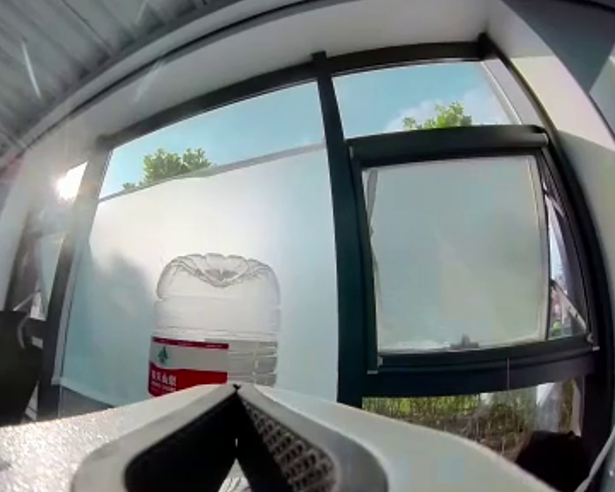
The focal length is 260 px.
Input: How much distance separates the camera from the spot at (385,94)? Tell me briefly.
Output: 1182 millimetres.
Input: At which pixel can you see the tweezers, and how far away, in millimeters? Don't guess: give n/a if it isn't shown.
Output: n/a
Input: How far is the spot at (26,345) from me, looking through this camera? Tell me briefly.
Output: About 613 millimetres.
